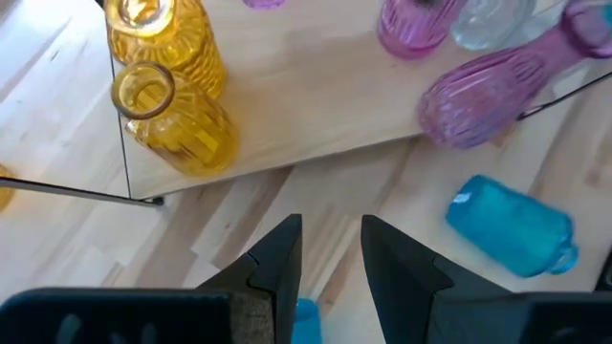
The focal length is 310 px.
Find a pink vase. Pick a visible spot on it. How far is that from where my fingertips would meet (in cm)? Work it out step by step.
Where the fingertips would meet: at (336, 228), depth ≈ 11.0 cm
Pink vase: at (415, 22), depth ≈ 25.2 cm
Forward = object depth - fingertip depth = 25.2 - 11.0 = 14.2 cm
Right of the fingertips ≈ 7.8 cm
Down from the fingertips ≈ -14.4 cm
Total distance = √(forward² + right² + down²) = √(14.2² + 7.8² + (-14.4)²) = 21.7 cm
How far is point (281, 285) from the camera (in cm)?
6.3
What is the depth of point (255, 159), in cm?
27.9
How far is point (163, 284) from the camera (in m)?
0.303
